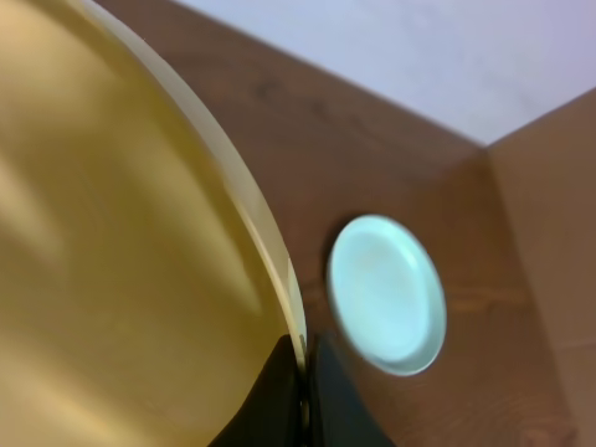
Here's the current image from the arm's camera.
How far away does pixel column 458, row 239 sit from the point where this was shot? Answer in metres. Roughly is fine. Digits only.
0.64

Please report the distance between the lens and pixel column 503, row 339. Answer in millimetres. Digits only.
603

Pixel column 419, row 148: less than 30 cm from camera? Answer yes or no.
No

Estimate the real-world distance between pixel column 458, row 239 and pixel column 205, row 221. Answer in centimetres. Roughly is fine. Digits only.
60

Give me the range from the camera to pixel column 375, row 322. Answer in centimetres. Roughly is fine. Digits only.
46

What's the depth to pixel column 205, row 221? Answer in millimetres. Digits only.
110

